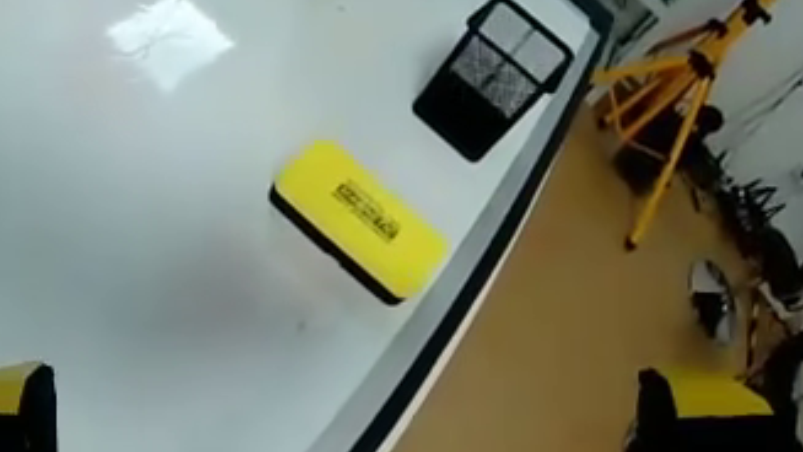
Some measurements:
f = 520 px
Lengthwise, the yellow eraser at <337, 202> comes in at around eleven centimetres.
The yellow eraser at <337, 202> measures five centimetres across.
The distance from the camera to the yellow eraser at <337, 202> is thirty-one centimetres.
